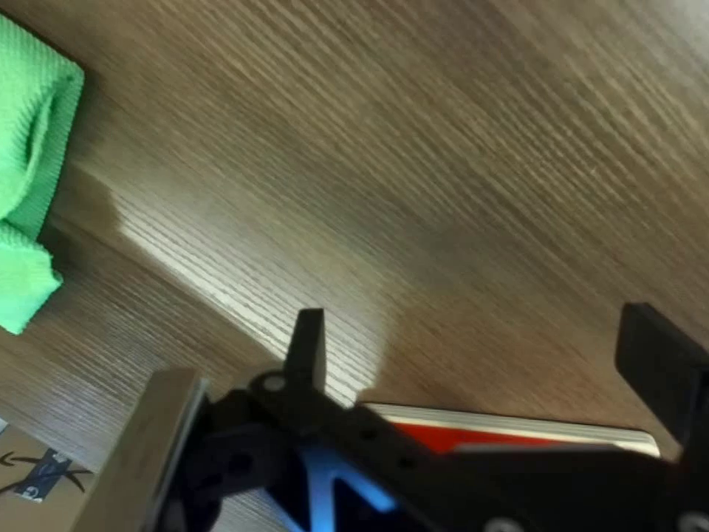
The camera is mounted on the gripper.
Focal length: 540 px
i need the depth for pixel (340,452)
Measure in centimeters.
Somewhere near 8.6 centimeters.
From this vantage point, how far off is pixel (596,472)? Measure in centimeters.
Looks like 8.8 centimeters.
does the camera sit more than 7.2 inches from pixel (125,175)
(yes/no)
yes
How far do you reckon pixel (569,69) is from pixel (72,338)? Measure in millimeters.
They're about 269 millimeters apart.
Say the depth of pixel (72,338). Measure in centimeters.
Around 29.1 centimeters.
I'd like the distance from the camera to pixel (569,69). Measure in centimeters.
Pixel (569,69) sits about 19.4 centimeters away.
